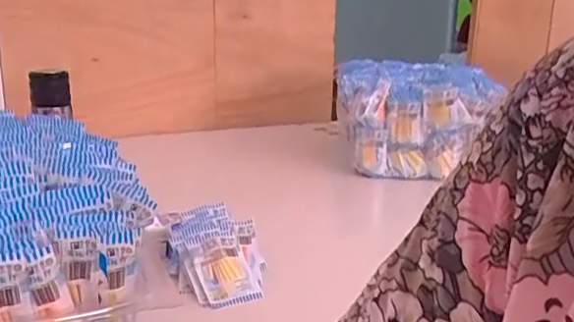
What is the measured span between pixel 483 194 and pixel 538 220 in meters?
0.031

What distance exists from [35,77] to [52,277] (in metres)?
0.636

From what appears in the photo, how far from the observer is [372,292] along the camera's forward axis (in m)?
0.291

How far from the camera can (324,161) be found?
5.066ft

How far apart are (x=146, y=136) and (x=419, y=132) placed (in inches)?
29.18

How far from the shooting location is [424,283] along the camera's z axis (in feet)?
0.853

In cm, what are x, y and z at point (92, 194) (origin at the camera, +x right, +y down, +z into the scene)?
(-15.7, 2.7, 46.8)

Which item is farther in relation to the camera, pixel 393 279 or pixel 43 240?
pixel 43 240

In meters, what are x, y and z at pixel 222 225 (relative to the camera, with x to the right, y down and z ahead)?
(-0.087, 0.087, 0.786)

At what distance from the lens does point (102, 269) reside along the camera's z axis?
1.384ft

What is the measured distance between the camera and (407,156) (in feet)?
3.805

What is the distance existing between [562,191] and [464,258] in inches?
2.08

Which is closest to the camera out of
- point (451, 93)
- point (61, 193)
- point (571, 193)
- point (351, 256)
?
point (571, 193)

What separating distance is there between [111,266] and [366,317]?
21.7 centimetres

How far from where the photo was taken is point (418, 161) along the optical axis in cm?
117.5

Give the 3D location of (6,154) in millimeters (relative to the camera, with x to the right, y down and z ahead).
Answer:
(-270, -6, 557)

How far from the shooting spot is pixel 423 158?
1.174 meters

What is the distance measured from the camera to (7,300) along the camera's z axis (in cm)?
38.4

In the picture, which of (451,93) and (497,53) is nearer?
(451,93)

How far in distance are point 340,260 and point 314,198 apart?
167 mm

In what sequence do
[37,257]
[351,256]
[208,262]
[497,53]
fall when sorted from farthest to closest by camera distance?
[497,53], [351,256], [208,262], [37,257]

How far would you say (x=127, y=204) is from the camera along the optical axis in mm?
486

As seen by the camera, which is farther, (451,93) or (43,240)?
(451,93)
